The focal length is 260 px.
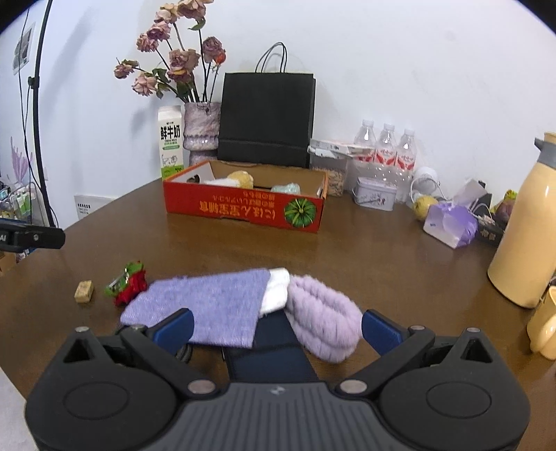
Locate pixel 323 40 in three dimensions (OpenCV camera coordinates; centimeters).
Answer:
(13.0, -60.8, 55.5)

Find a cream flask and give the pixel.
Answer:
[525,229]

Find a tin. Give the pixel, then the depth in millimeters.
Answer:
(375, 196), 624 millimeters

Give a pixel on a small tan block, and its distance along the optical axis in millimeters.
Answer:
(84, 290), 268 millimeters

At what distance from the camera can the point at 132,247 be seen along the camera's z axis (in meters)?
0.391

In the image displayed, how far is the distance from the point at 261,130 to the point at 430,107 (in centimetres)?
50.3

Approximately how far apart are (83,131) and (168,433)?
4.522ft

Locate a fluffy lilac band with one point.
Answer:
(321, 317)

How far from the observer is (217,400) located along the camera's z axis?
0.165ft

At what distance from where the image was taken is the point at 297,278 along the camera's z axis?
27.1 centimetres

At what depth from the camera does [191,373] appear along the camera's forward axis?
0.200 feet

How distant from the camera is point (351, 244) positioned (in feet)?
1.493

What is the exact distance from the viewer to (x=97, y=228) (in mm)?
444

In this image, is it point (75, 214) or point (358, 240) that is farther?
point (75, 214)

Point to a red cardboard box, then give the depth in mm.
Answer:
(243, 208), 481 mm

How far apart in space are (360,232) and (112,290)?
1.465 feet

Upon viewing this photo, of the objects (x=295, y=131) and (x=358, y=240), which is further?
(x=295, y=131)

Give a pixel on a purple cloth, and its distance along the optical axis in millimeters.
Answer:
(209, 305), 241 millimeters

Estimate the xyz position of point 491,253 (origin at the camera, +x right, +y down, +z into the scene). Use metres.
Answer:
(0.527, 0.007, 0.480)

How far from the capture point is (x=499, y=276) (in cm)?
34.6

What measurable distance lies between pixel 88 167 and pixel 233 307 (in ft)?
4.085

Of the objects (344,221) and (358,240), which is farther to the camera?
(344,221)

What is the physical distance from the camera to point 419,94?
0.564 meters
